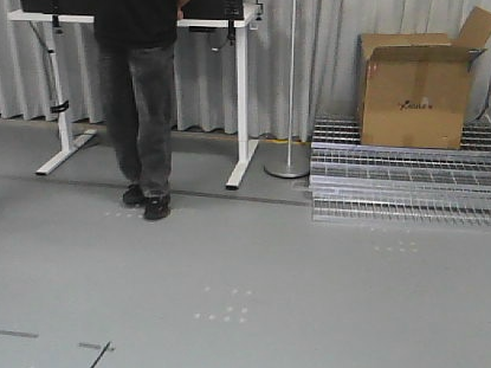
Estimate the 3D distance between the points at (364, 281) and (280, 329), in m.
0.43
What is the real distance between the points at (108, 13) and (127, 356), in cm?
127.9
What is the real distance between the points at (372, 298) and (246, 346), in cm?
51.6
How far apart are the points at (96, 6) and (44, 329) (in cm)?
122.1
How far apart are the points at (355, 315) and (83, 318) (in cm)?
96.4
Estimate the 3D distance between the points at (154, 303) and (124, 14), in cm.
111.2
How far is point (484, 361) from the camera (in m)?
1.88
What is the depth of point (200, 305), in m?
2.09
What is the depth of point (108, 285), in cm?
221.2
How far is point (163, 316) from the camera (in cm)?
208.1
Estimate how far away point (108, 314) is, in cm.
209.0
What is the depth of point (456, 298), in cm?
219.0
